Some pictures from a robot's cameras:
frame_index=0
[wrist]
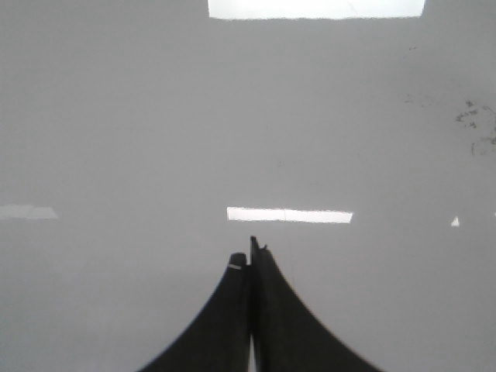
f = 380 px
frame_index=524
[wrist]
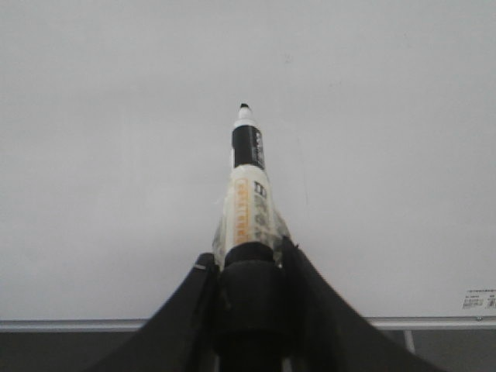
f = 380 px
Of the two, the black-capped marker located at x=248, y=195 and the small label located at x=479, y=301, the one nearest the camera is the black-capped marker.
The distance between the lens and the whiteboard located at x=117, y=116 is 29.3cm.
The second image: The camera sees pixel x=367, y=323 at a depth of 7.4cm.
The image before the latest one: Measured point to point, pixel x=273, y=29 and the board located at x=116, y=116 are 18.4cm apart.
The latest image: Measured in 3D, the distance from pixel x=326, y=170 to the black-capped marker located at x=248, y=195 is 20.2cm.
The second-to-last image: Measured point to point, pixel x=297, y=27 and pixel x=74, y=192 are 28.0cm apart.
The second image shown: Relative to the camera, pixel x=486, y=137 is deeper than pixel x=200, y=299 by 20.4cm.
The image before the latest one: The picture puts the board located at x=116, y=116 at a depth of 39.0cm.
